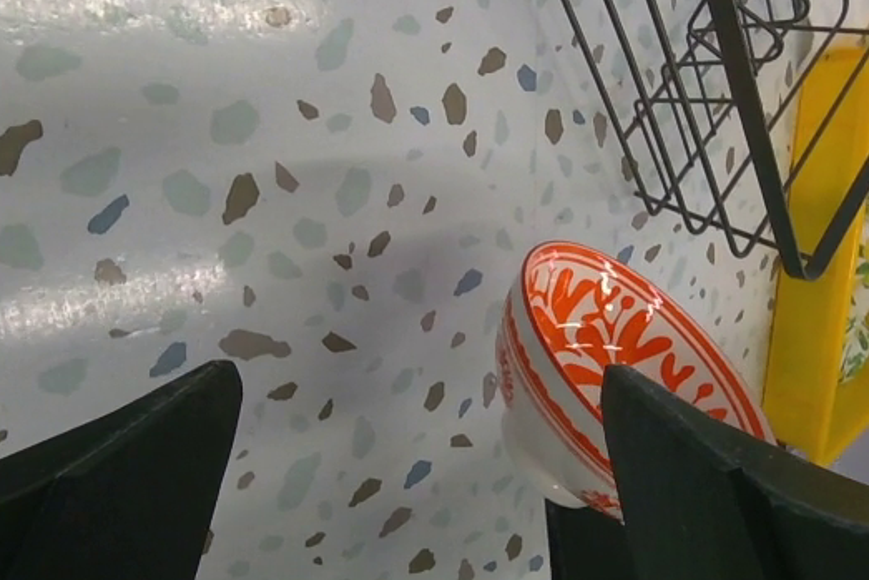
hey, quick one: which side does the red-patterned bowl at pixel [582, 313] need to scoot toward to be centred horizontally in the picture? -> Left.
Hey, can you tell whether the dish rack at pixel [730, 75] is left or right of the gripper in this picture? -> Right.
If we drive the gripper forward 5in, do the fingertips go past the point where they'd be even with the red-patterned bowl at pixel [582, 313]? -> Yes.
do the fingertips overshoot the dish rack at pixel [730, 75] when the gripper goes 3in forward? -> No.
